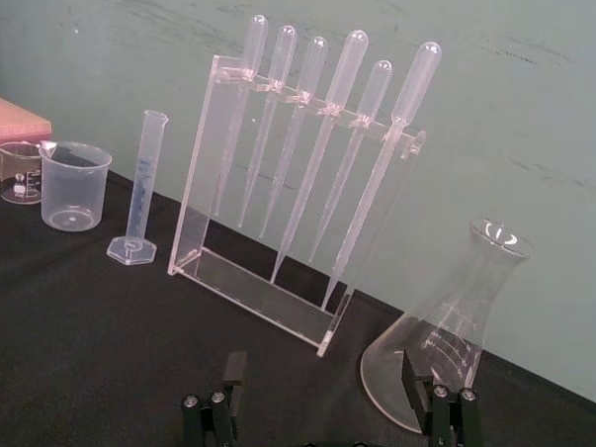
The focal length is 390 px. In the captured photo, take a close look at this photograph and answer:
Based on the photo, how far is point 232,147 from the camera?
31.0 cm

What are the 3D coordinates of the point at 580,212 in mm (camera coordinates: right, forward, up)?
(393, 532, 16)

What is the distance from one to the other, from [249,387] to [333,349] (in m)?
0.086

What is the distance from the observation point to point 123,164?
82.0cm

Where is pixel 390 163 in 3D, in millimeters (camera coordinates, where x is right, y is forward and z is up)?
(65, 274, 42)

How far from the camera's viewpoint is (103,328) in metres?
0.277

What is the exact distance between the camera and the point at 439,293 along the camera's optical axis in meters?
0.280

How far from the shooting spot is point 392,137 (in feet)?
0.858

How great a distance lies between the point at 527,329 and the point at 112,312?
60.4 centimetres

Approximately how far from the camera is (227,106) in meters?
0.299

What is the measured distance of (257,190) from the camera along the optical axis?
659 mm

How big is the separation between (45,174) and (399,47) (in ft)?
1.561

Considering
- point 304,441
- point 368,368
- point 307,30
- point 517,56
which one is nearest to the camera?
point 304,441

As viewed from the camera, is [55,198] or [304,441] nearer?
[304,441]

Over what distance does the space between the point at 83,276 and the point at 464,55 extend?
531mm

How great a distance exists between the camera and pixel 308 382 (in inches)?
11.46

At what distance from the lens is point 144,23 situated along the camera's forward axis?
0.695 metres

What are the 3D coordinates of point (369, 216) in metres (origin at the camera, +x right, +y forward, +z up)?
(0.054, 0.294, 0.006)

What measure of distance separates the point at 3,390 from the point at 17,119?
298 mm

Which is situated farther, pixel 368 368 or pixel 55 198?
pixel 55 198

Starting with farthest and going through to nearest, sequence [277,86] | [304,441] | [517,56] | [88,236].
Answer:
[517,56] → [88,236] → [277,86] → [304,441]
